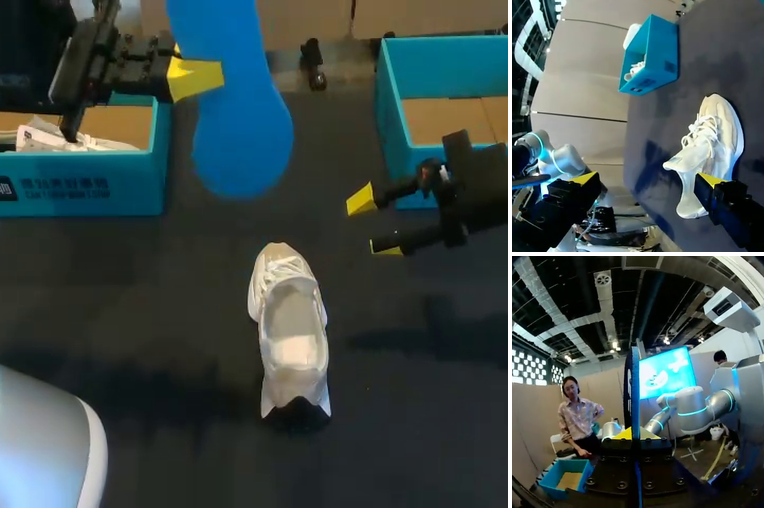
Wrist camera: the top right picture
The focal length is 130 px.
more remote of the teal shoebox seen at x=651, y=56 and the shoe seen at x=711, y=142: teal shoebox
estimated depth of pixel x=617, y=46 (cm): 170
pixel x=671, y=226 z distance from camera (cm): 40
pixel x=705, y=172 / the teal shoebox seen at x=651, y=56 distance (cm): 40
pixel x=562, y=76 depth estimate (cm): 154
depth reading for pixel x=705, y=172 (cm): 20
